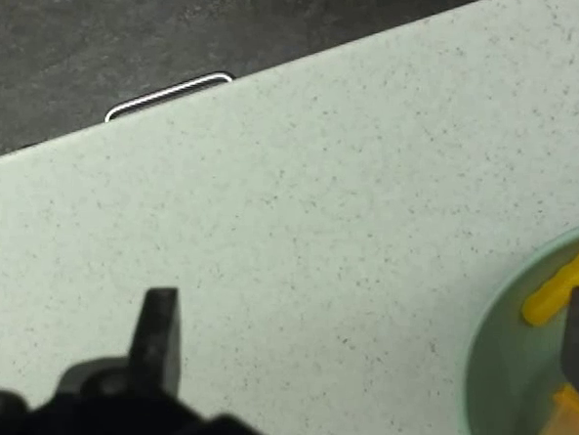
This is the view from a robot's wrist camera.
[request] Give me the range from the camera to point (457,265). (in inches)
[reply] Roughly 16.6in
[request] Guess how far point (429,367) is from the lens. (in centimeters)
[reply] Roughly 43.4cm
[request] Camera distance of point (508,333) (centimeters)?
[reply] Roughly 38.9cm
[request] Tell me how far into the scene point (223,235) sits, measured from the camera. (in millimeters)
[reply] Roughly 432mm
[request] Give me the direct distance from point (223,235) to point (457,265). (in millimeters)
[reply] Roughly 138mm
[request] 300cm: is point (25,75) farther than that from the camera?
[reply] No
